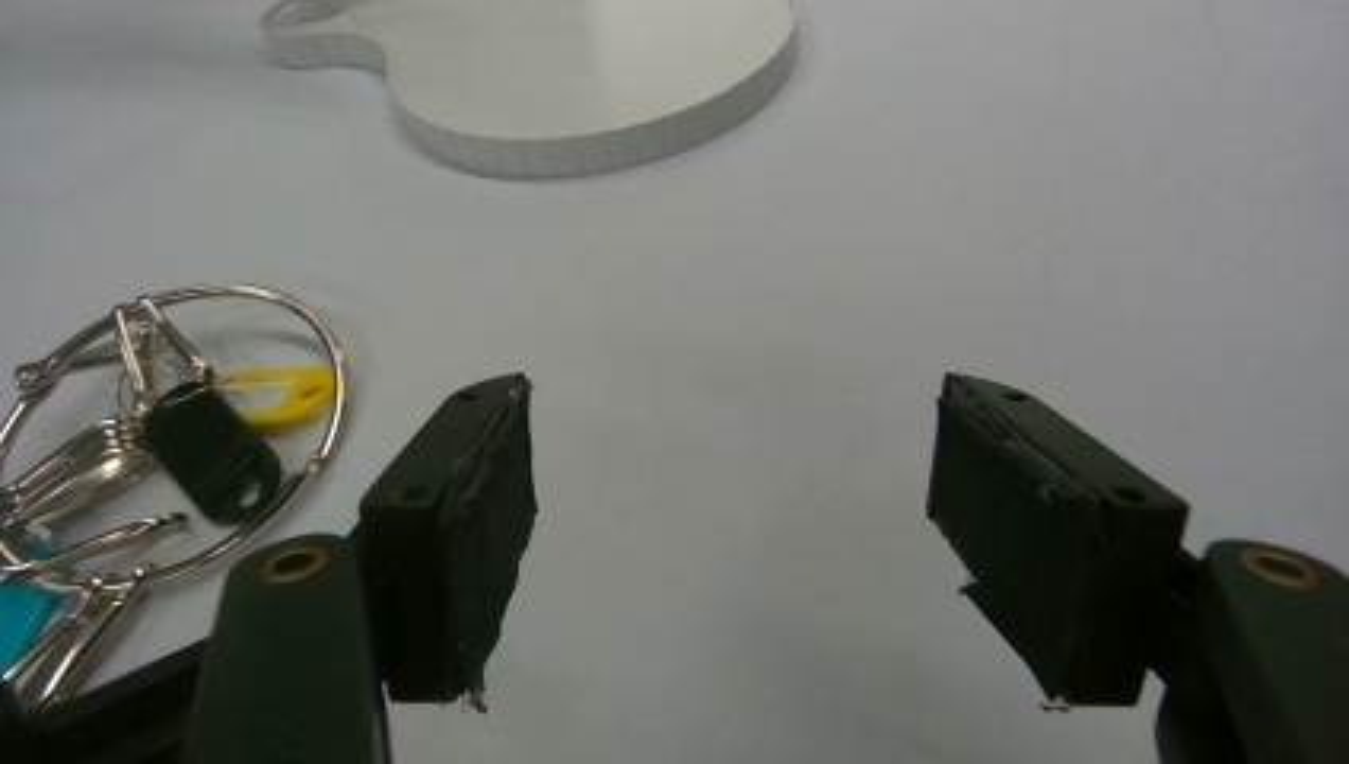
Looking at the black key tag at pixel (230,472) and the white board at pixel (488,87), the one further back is the white board.
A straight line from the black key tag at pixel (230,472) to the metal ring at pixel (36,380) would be 0.064 m long.
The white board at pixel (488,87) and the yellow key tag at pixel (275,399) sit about 0.144 m from each other.
